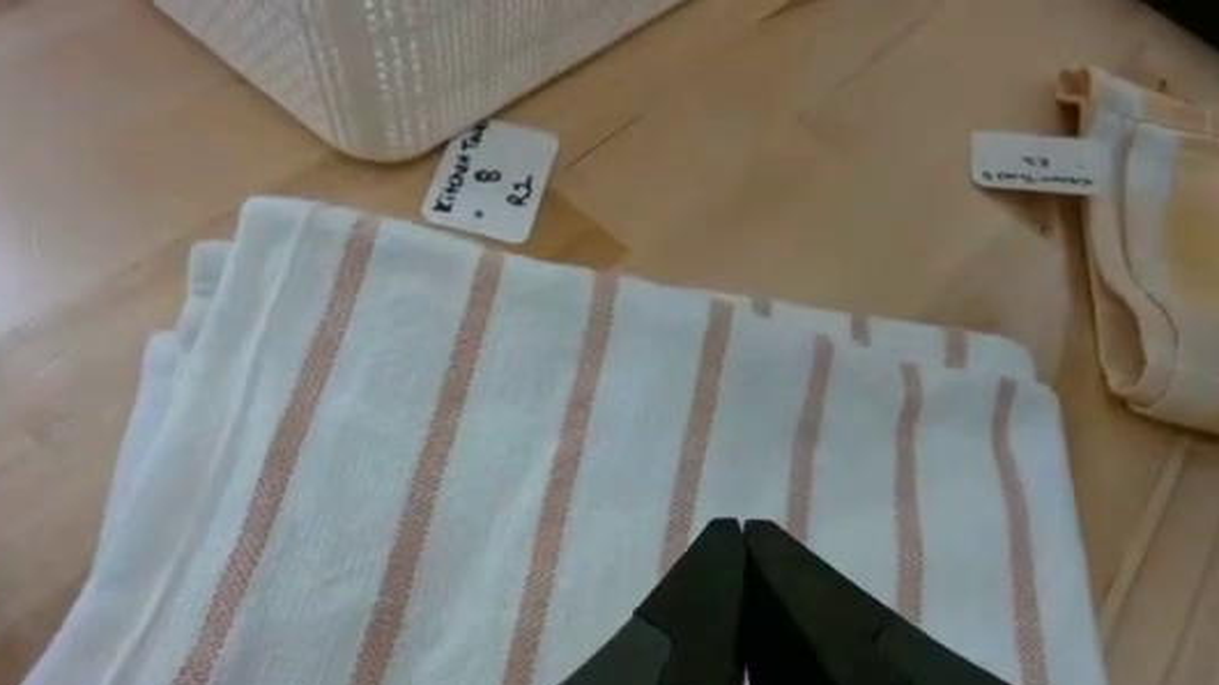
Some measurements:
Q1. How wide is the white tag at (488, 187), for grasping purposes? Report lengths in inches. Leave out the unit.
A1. 1.4

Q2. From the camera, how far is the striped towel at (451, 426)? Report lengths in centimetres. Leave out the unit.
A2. 20.5

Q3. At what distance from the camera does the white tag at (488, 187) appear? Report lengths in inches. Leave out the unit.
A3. 9.7

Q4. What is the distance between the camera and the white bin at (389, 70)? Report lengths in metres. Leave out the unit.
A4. 0.207

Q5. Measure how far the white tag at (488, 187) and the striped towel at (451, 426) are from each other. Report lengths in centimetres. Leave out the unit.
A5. 8.9

